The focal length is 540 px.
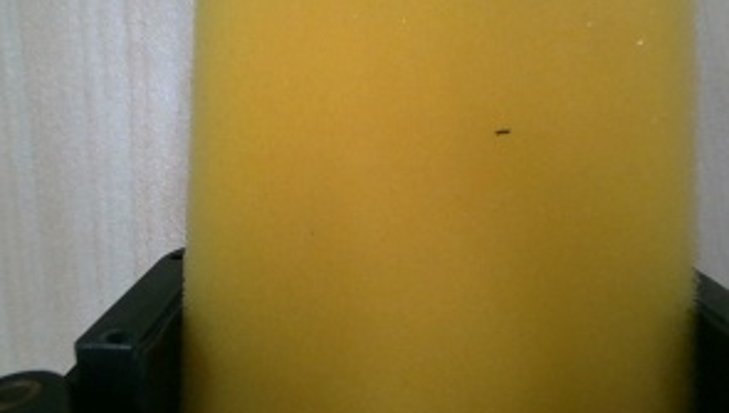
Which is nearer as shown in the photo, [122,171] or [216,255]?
[216,255]

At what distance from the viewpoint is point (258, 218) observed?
0.065 m

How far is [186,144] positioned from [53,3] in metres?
0.041

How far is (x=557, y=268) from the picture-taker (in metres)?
0.062

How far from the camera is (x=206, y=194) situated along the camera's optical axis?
0.220 feet

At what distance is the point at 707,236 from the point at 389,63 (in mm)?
84

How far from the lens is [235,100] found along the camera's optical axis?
0.216 ft

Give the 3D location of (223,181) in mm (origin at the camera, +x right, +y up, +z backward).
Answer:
(-17, 3, -66)

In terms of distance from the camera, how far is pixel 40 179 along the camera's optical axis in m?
0.111

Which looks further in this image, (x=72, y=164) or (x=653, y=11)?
(x=72, y=164)

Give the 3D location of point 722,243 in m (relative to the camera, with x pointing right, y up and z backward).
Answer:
(0.073, -0.008, -0.109)

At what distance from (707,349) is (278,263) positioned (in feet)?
0.185

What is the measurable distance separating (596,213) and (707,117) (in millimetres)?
69

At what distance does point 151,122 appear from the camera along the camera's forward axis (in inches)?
4.40

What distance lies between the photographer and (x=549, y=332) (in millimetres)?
62

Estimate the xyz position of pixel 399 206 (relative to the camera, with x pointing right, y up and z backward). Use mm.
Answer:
(4, 0, -62)

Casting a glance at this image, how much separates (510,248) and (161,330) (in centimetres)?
4.4

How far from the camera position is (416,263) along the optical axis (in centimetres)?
6.2

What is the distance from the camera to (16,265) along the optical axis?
4.29 inches

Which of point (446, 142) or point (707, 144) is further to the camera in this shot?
point (707, 144)
